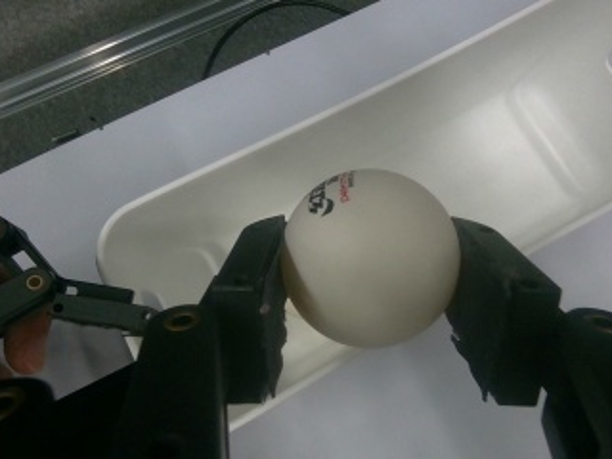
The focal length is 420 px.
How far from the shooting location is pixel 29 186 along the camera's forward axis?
0.284 metres

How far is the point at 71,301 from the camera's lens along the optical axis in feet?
0.457

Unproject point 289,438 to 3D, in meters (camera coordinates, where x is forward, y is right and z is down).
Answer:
(0.239, -0.009, 0.120)

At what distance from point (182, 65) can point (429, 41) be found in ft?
3.131

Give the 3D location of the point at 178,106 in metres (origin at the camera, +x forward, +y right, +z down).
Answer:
(0.290, -0.087, -0.085)

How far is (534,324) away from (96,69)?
4.093ft

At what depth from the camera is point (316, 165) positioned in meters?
0.229

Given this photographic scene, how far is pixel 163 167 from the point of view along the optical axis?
0.927ft

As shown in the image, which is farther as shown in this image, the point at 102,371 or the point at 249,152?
the point at 102,371

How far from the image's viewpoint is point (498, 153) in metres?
0.266

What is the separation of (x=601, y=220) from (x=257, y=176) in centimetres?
21.9

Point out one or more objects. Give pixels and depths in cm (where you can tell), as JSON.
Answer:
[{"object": "white bin", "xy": [532, 123], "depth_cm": 26.8}, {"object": "ball", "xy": [370, 257]}]

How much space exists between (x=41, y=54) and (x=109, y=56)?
0.190 m

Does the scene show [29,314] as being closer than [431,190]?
Yes

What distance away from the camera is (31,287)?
0.139 metres

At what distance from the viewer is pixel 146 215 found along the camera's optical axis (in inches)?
7.26

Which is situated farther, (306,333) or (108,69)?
(108,69)

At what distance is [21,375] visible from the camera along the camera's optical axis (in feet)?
0.530
